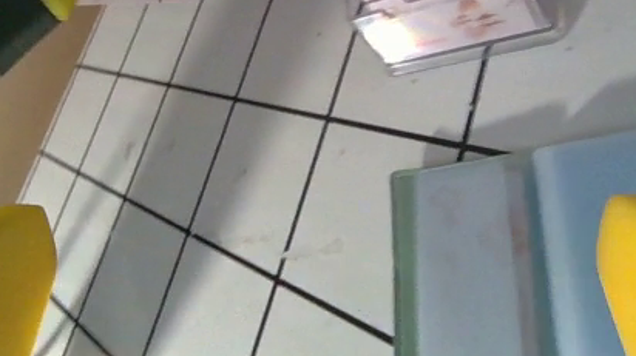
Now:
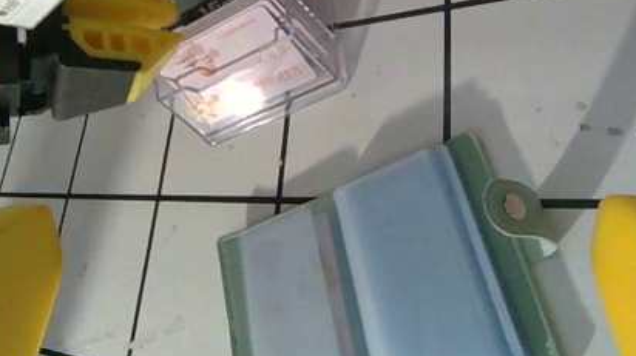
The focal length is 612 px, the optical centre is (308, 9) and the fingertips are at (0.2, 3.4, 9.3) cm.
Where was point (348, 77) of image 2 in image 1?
[566, 28]
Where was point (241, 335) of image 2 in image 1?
[406, 274]
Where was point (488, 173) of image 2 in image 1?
out of view
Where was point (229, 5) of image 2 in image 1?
out of view
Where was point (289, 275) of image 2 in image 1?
[469, 227]
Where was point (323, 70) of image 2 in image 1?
[539, 15]
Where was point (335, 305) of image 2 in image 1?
[521, 272]
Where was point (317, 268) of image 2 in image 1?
[503, 228]
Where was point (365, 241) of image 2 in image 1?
[568, 212]
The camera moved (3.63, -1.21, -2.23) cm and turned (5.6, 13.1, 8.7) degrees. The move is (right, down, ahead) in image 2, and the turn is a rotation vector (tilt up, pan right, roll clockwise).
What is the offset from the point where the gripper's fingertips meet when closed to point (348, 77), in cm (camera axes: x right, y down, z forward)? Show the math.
Same point in image 1: (566, 28)
Lens distortion: small
With the camera's turn undone = (566, 28) rotated by (-5.6, -13.1, -8.7) degrees = (419, 58)
Shift in x = 419 − 348 = 71 px
Pixels from centre = 419 − 308 = 111 px
Depth = (focal length × move right − pixels from centre × move ahead) / shift = (612 × 3.63 − 111 × (-2.23)) / 71 = (2221.56 − (-247.53)) / 71 = 2469.09 / 71 = 34.8 cm
Right of the camera = (x − centre x) × depth / focal length = (348 − 308) × 34.8 / 612 = 2.3 cm
Down from the camera = (y − centre y) × depth / focal length = (77 − 9) × 34.8 / 612 = 3.9 cm
From the fingertips = (right, down, depth) − fingertips = (2.3, 3.9, 34.8) − (0.2, 3.4, 9.3) = (2.1, 0.5, 25.5) cm
If I closed now, would that point be between the fingertips? no
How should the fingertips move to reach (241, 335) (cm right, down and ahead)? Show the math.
Same point in image 1: (406, 274)
Lens distortion: small
With the camera's turn undone = (406, 274) rotated by (-5.6, -13.1, -8.7) degrees = (312, 335)
Shift in x = 312 − 241 = 71 px
Pixels from centre = 312 − 308 = 4 px
Depth = (focal length × move right − pixels from centre × move ahead) / shift = (612 × 3.63 − 4 × (-2.23)) / 71 = (2221.56 − (-8.92)) / 71 = 2230.48 / 71 = 31.4 cm
Right of the camera ≈ -3.5 cm
Down from the camera ≈ 16.9 cm
From the fingertips = (right, down, depth) − fingertips = (-3.5, 16.9, 31.4) − (0.2, 3.4, 9.3) = (-3.7, 13.5, 22.1) cm
If I closed now, would that point be between the fingertips? no
